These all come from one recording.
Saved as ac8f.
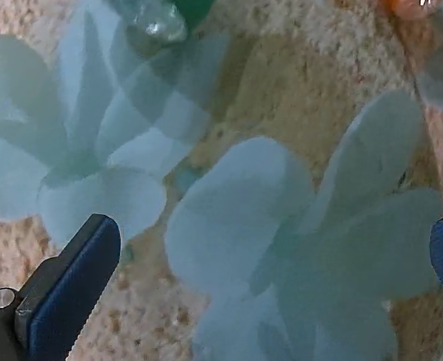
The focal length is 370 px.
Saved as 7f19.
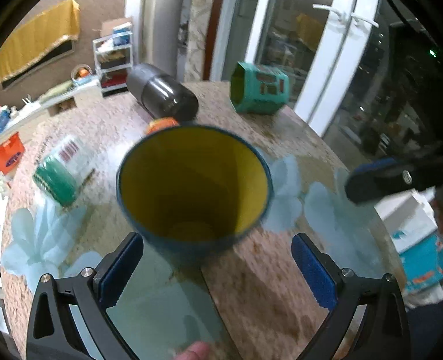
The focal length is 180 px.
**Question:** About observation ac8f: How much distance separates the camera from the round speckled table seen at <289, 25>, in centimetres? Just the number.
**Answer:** 20.4

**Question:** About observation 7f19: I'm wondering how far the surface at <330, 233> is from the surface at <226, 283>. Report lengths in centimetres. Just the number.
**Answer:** 15.5

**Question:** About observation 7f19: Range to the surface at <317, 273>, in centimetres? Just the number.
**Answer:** 7.3

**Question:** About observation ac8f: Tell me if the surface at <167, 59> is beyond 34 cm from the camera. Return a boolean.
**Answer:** false

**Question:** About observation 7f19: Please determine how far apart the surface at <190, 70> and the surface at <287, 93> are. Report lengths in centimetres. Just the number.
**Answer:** 140.3

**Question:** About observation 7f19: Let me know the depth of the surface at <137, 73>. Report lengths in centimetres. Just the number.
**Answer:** 27.2

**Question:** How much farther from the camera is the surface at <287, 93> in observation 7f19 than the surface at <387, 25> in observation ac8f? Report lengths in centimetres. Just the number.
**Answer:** 10.5

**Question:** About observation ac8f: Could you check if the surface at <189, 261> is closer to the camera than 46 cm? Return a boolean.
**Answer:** true

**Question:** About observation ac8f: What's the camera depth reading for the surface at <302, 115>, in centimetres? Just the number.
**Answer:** 20.4

